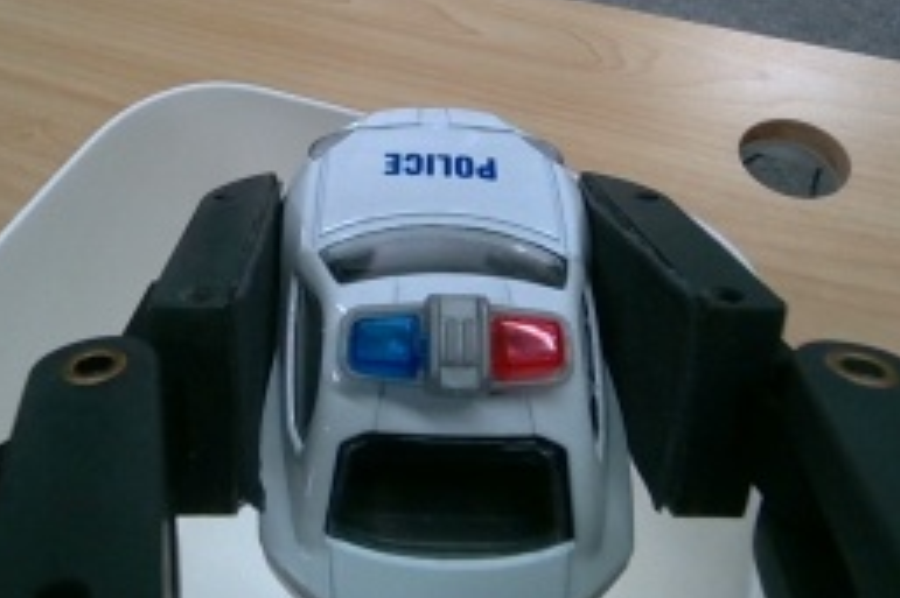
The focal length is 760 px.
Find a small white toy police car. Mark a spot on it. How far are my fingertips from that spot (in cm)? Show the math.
Where the fingertips would meet: at (423, 235), depth ≈ 11.2 cm
Small white toy police car: at (442, 445), depth ≈ 7.7 cm
Forward = object depth − fingertip depth = 7.7 − 11.2 = -3.5 cm
Right of the fingertips ≈ -0.1 cm
Down from the fingertips ≈ 1.9 cm
Distance = √(forward² + right² + down²) = √((-3.5)² + (-0.1)² + 1.9²) = 4.0 cm
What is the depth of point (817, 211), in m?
0.35
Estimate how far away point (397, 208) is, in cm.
8.6
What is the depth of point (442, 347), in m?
0.07
